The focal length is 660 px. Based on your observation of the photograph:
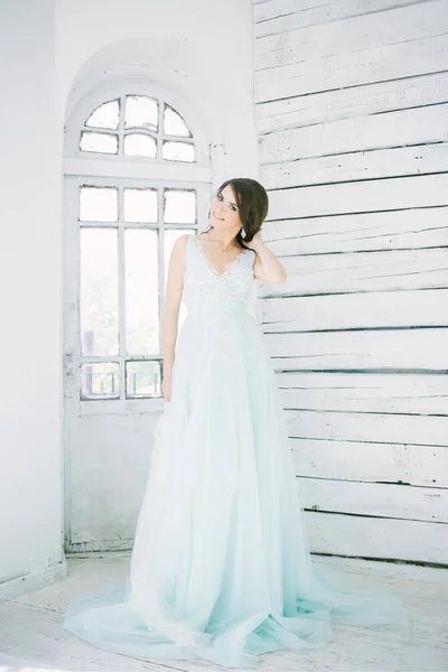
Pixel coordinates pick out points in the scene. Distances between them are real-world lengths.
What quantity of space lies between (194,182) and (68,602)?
7.84 feet

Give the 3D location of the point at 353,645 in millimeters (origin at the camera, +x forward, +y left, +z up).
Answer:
(2520, -493, -1180)

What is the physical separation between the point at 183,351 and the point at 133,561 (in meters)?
0.90

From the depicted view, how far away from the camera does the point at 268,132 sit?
373 centimetres

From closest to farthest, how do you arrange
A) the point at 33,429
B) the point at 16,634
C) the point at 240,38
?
the point at 16,634, the point at 33,429, the point at 240,38

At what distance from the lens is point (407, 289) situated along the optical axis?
134 inches

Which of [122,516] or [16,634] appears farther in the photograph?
[122,516]

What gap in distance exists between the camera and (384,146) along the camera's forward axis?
3.46m

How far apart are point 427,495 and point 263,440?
108 cm

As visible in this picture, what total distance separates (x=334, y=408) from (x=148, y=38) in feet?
7.29

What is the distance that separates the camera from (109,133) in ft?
12.5

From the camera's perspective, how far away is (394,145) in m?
3.44

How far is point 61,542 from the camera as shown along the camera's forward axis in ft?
10.8

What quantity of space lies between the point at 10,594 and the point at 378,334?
218 cm

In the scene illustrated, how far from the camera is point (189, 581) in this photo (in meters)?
2.57

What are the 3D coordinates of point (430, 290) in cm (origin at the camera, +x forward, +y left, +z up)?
(335, -105, 23)

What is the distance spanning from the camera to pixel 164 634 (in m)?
2.49

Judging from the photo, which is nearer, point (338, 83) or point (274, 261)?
point (274, 261)

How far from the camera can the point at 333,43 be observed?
3.56 m

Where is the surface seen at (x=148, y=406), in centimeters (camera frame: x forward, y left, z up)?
(384, 44, -41)

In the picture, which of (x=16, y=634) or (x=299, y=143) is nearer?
(x=16, y=634)

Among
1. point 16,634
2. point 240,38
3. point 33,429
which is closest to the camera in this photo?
point 16,634

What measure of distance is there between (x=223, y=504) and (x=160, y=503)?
0.90 feet
